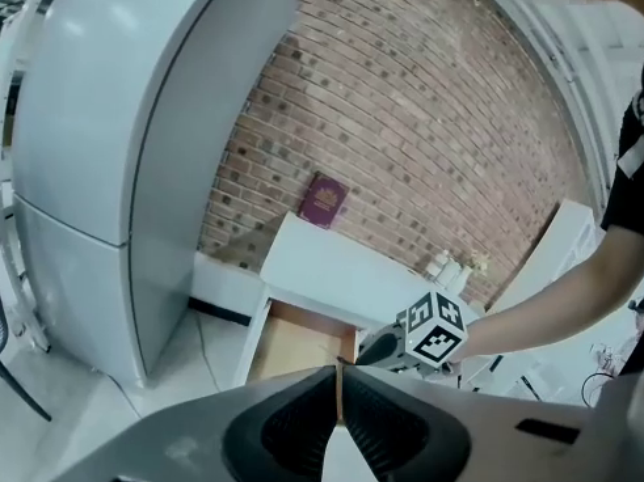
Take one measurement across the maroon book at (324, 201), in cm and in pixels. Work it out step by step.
True size ≈ 15.7 cm
Opposite edges: (307, 194), (339, 209)
Size in the image = √((339 − 307)² + (209 − 194)²) = 35 px
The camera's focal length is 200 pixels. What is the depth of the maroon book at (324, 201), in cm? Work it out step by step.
Distance from the camera = focal length × true size ÷ size in the image = 200 × 15.7 ÷ 35 = 89.7 cm
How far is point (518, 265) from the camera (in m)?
1.317
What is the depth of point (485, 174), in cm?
92.3
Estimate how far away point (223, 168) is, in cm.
74.5
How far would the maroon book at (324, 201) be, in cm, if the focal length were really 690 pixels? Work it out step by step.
Distance from the camera = focal length × true size ÷ size in the image = 690 × 15.7 ÷ 35 = 309.5 cm
